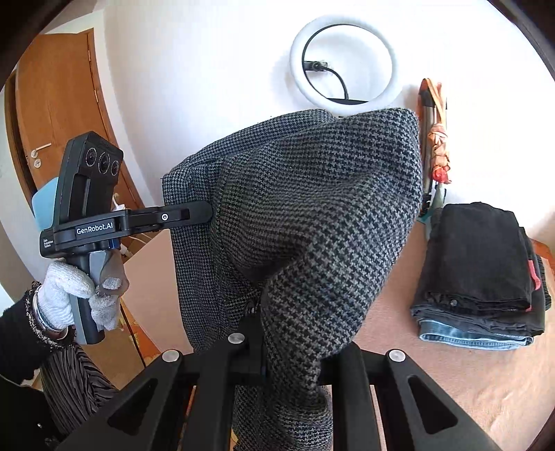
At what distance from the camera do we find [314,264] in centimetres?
6.5

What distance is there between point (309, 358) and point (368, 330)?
0.288 m

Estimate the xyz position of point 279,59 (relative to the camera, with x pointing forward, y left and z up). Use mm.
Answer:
(466, -4, 536)

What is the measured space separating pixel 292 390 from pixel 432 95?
545 millimetres

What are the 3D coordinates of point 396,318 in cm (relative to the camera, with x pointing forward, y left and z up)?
(30.1, -19.4, -12.5)

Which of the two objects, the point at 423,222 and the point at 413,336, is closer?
the point at 413,336

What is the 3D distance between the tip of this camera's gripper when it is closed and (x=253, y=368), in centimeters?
6.5

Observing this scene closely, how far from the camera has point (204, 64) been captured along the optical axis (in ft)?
1.884

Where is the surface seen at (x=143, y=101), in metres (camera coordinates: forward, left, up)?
(0.874, 0.779, 0.816)

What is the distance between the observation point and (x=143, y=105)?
0.896m

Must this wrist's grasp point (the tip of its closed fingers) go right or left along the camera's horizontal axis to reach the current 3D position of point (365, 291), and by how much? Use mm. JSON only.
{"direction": "right", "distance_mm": 27}

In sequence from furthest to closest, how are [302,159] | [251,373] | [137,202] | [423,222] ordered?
[137,202]
[423,222]
[302,159]
[251,373]

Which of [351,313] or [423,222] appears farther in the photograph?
[423,222]

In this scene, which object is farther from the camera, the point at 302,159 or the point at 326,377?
the point at 302,159

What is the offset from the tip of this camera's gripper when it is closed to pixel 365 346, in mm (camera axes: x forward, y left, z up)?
(152, -132, -121)

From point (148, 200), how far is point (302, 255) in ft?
6.048

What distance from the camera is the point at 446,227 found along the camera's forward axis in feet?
1.015

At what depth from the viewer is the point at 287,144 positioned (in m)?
0.097

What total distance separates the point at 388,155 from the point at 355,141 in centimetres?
1.4

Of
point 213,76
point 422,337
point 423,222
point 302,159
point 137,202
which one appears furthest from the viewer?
point 137,202

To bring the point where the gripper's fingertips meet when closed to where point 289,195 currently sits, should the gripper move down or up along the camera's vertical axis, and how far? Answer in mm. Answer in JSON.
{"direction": "up", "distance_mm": 55}

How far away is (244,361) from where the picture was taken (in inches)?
2.69

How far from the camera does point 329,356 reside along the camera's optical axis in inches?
2.60

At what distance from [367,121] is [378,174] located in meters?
0.021

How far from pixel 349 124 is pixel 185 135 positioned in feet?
3.496

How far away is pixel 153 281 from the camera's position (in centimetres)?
47.1

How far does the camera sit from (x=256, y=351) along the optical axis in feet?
0.238
